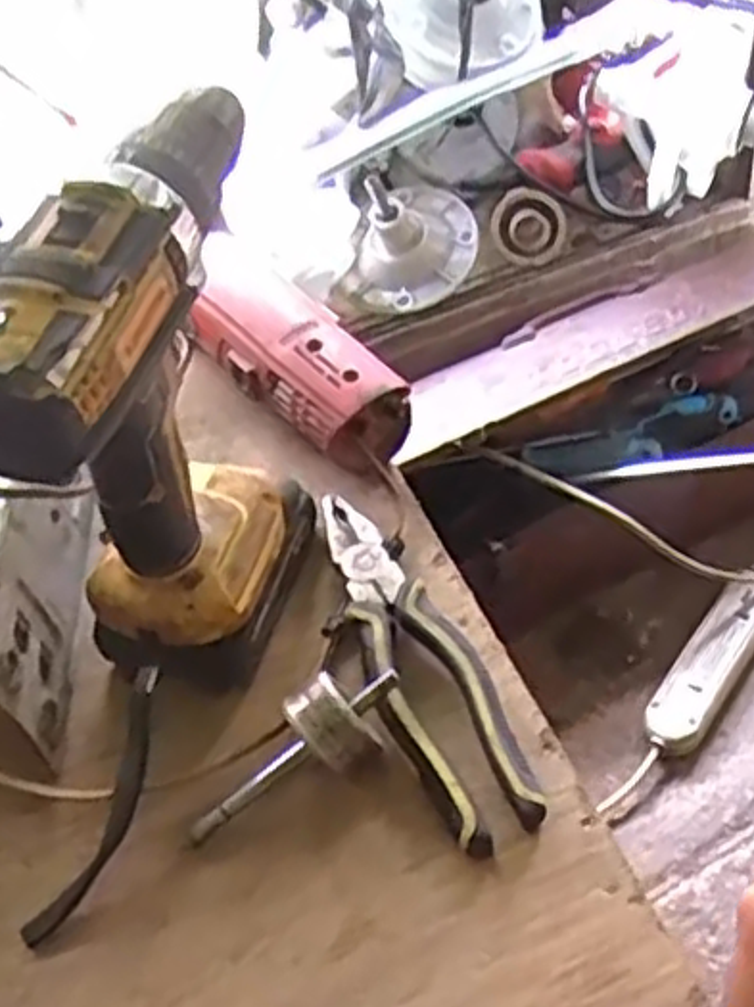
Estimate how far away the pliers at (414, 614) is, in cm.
50.1
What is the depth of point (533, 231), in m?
0.893
